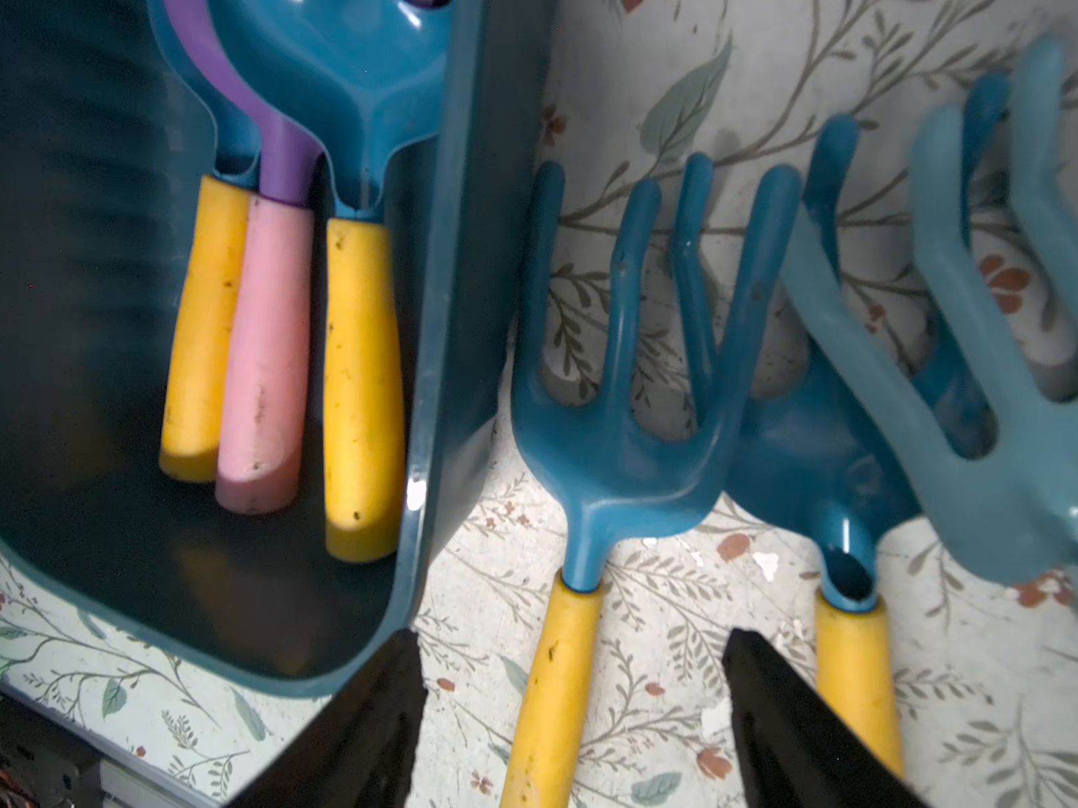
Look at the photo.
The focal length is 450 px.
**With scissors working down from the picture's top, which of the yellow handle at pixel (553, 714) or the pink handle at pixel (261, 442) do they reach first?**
the pink handle

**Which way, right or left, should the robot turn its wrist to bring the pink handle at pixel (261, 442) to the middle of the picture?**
left

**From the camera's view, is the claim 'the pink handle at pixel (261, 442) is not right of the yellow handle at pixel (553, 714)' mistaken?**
no

